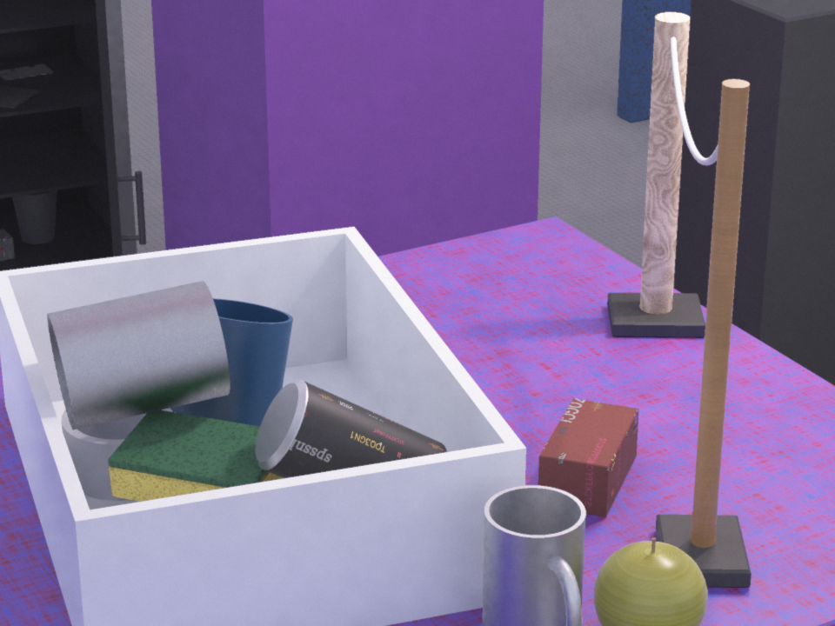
Order the surface at (635, 392) and the mug at (139, 354) by distance to the camera: which is closest?
mug at (139, 354)
So how far away from us is the sponge at (184, 457) in this picture (m)? Number only.
1.37
Which is farther from the spot the photo was taken from, the surface at (688, 76) or the box at (591, 453)?
surface at (688, 76)
Does the surface at (411, 490) lie beyond 1.9 meters of the camera?
no
What's the length of the vector from the surface at (503, 463) to the box at (591, 453) (m)? Number only.
0.17
Judge whether the surface at (1, 425) lies more than 0.7 meters away from the camera.
yes
distance camera the surface at (98, 419)
(Unit: m) Number only.
1.39
camera to the surface at (638, 169) distance pls
(Unit: m) Number only.
4.14
